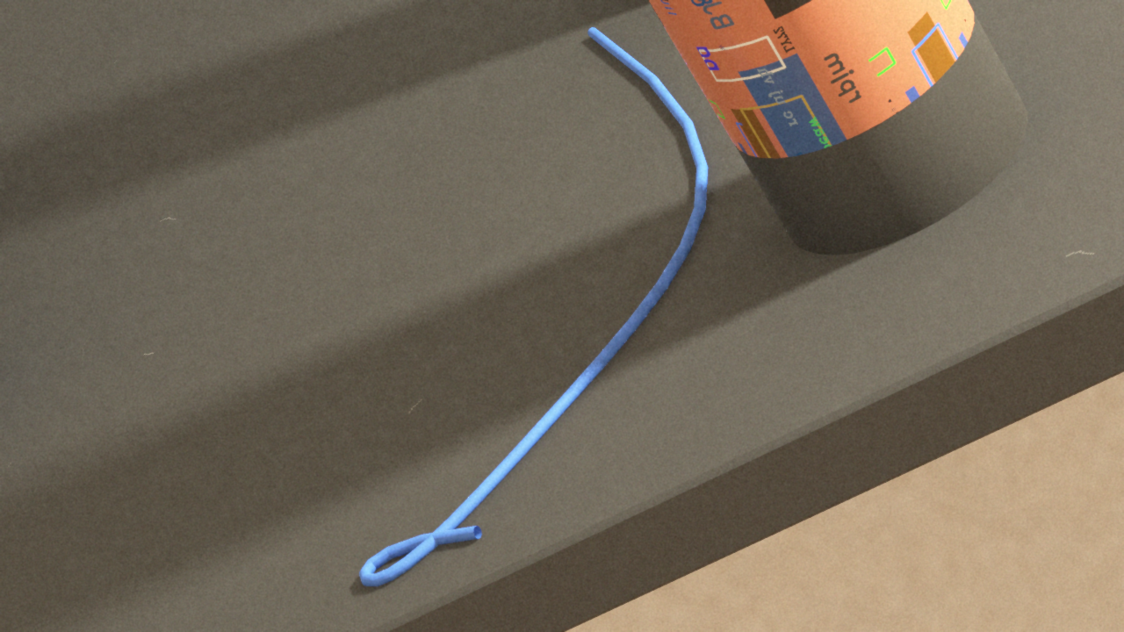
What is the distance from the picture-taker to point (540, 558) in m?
1.049

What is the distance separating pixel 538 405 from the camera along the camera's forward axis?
44.34 inches

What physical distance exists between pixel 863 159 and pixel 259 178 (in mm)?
403

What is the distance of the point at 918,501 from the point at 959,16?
3.114 ft

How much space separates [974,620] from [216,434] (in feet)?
2.958

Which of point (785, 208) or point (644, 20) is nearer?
point (785, 208)

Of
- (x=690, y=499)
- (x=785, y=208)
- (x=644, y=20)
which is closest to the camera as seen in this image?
(x=690, y=499)

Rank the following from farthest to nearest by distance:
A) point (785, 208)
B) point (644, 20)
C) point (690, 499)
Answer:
1. point (644, 20)
2. point (785, 208)
3. point (690, 499)

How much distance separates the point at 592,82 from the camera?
4.322ft

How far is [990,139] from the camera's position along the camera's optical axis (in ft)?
3.572

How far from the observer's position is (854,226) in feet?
3.581

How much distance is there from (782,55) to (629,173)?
18.3 cm

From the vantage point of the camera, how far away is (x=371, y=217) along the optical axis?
1323 millimetres

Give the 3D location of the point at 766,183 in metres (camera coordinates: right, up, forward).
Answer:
(0.066, 0.043, 1.105)

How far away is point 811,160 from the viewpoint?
1.081 m

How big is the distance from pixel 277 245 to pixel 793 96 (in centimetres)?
33.8

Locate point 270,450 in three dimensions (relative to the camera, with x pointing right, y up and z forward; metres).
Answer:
(-0.102, -0.047, 1.203)

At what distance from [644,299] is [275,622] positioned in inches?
6.41

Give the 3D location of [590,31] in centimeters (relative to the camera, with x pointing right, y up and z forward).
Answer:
(1.1, 11.2, 134.8)

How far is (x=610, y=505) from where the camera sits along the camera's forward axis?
1.050 meters

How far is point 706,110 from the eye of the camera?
1.244m

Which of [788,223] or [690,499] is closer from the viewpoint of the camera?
[690,499]

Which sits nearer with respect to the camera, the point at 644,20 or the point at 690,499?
the point at 690,499
